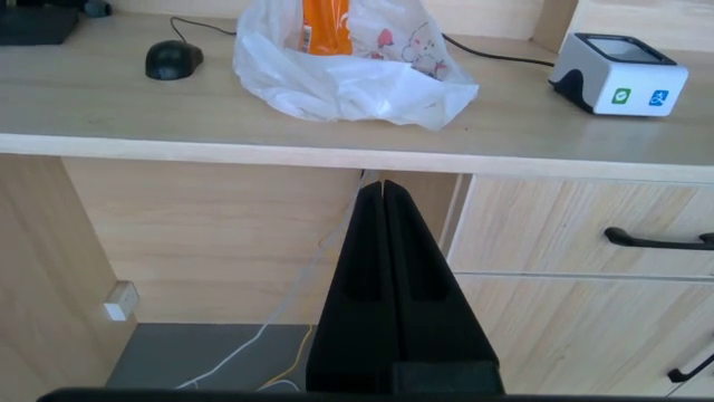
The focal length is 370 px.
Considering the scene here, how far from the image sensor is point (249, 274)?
41.65 inches

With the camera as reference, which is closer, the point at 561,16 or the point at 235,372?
the point at 561,16

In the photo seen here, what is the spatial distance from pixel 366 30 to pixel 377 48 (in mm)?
36

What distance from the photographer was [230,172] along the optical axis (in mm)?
848

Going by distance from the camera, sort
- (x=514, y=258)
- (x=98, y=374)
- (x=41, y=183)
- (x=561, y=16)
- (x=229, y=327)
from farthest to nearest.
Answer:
(x=229, y=327) → (x=98, y=374) → (x=41, y=183) → (x=561, y=16) → (x=514, y=258)

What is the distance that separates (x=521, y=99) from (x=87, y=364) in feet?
3.823

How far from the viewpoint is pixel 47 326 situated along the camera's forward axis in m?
0.817

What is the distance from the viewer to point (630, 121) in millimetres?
407

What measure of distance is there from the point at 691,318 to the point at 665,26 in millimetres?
512

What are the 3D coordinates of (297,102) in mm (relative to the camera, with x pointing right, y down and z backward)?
(-48, -103, -335)

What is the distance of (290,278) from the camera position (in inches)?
42.36

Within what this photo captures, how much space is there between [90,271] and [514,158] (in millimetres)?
1041

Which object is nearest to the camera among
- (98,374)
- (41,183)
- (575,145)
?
(575,145)

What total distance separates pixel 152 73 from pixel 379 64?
0.973ft

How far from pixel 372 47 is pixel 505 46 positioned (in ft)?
0.943

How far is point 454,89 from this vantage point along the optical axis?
0.282 metres

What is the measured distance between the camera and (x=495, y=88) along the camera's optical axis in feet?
1.501

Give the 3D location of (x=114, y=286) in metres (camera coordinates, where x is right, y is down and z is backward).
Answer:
(-0.670, 0.208, -1.037)

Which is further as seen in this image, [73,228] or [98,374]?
[98,374]

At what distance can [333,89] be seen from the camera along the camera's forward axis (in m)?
0.277

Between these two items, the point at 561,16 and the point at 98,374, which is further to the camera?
the point at 98,374

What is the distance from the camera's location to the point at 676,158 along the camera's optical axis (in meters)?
0.337

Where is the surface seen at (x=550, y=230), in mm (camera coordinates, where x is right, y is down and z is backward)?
(212, 18, -376)
